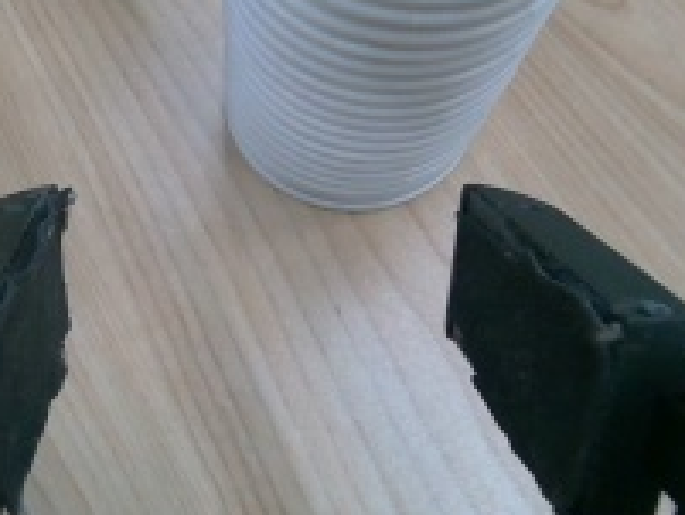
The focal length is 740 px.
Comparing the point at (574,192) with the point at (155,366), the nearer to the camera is the point at (155,366).
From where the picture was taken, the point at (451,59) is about 5.6 inches away.
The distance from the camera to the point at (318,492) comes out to 7.3 inches.
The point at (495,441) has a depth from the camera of 7.7 inches.
